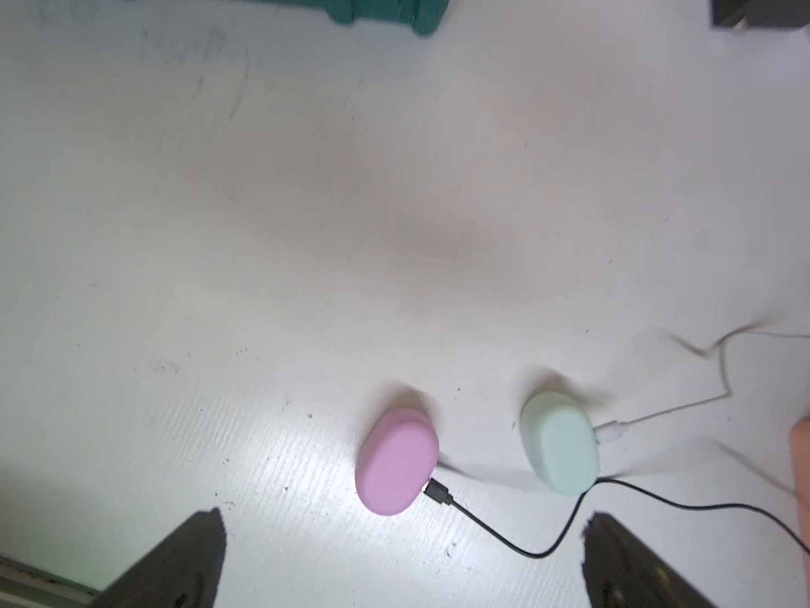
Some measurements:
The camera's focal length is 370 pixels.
[request] how much further does the gripper need to advance to be level with the lilac oval case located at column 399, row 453
Tell me briefly.
[reply] 0.104 m.
[request] Does the ray from the fingers go within 0.046 m of the lilac oval case?
[reply] no
